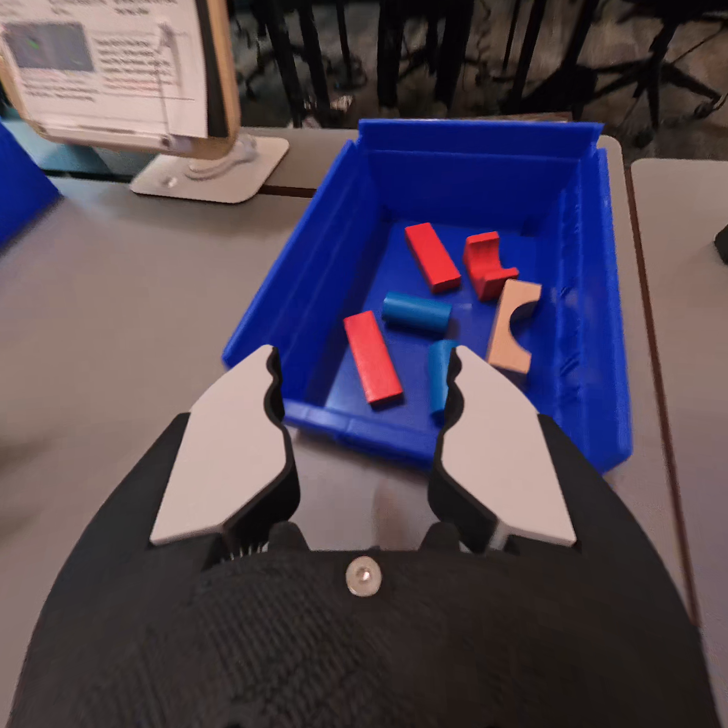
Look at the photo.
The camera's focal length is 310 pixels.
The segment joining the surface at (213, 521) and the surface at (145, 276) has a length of 427 millimetres.
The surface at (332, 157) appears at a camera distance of 464 millimetres.
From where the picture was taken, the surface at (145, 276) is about 383 millimetres away.
